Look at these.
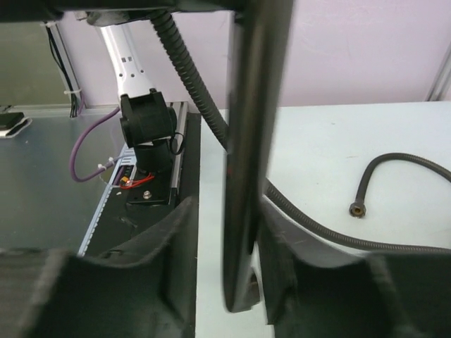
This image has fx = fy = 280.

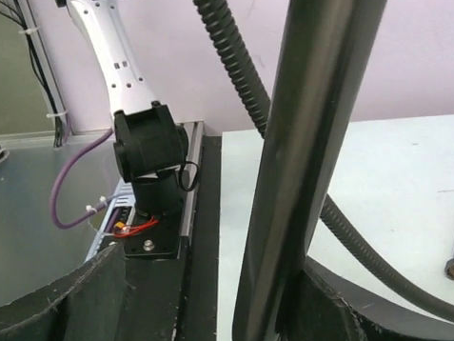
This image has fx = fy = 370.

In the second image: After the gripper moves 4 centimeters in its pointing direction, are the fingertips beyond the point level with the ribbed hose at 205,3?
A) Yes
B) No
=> B
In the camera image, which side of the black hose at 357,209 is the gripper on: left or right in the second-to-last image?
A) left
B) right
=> A
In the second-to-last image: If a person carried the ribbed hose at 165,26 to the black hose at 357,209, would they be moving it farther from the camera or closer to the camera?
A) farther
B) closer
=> A
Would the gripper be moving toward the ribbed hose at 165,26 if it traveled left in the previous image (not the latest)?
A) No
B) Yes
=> B
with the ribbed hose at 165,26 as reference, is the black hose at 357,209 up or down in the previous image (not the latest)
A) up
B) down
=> B
